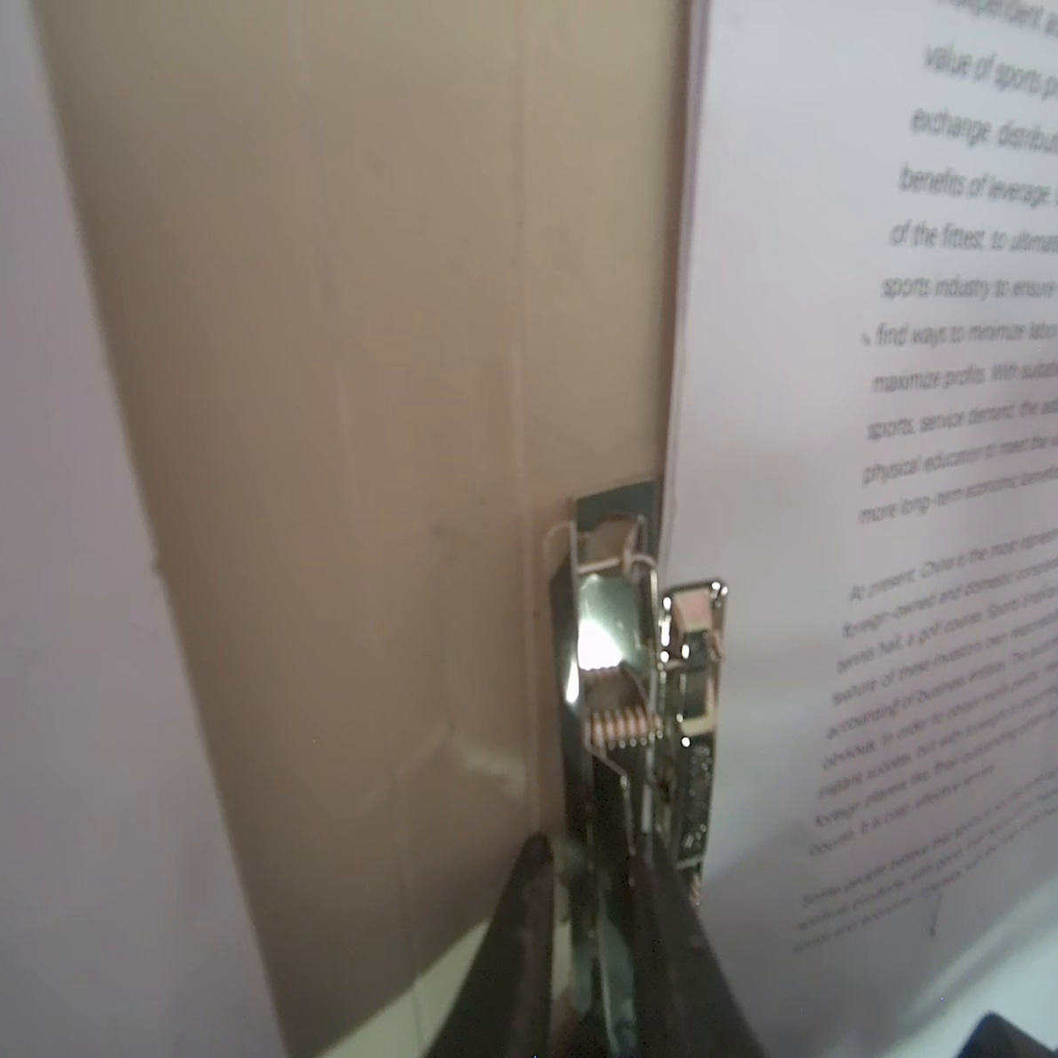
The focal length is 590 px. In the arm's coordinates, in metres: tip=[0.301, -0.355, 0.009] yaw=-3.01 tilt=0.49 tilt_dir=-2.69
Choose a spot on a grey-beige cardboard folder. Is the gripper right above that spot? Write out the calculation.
Grey-beige cardboard folder: pixel (359, 367)
Going straight down, the gripper lands at: (586, 871)
Gap right in the picture ~ -0.026 m
Gap up in the picture ~ 0.073 m
Picture right, in the arm's axes = (cos(yaw), sin(yaw)) = (cos(-3.01), sin(-3.01)) = (-0.991, -0.131)
Picture up, in the arm's axes = (-sin(yaw), cos(yaw)) = (0.131, -0.991)
Move = gap right * picture right + gap up * picture up = -0.026 * (-0.991, -0.131) + 0.073 * (0.131, -0.991) = (0.035, -0.069) m
Goal = tip + move = (0.301, -0.355) + (0.035, -0.069) = (0.336, -0.424) m
Length of the move = sqrt(0.035**2 + (-0.069)**2) = 0.077 m
Lined up (within 0.02 m)? 0.077 >= 0.02, so no
